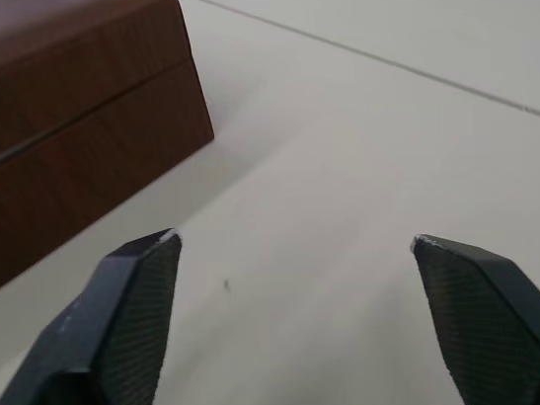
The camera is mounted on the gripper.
Query: Along the viewing direction, how far away is the spot at pixel 464,365?
(A) 4.8 cm
(B) 3.0 cm
(C) 7.7 cm
(D) 12.3 cm
Result: (C) 7.7 cm
Query: Next: the spot at pixel 160,10 or the spot at pixel 15,379, which is closer to the camera?
(A) the spot at pixel 160,10
(B) the spot at pixel 15,379
Result: (B) the spot at pixel 15,379
Query: Is the spot at pixel 151,119 less than 8 cm from the camera?
(A) No
(B) Yes
Result: (A) No
Query: Guess how far the spot at pixel 86,124 is from the lens.
(A) 58.9 cm
(B) 30.5 cm
(C) 15.8 cm
Result: (C) 15.8 cm
Query: Figure out whether the spot at pixel 132,3 or the spot at pixel 169,216 is nearer the camera.
(A) the spot at pixel 132,3
(B) the spot at pixel 169,216
Result: (A) the spot at pixel 132,3
